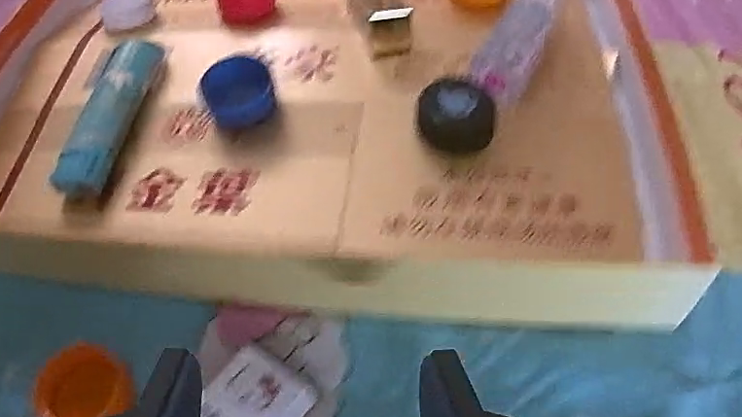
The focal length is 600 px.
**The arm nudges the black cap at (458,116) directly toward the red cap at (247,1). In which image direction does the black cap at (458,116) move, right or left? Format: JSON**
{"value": "left"}

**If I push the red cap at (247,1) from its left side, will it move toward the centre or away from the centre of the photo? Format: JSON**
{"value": "toward the centre"}

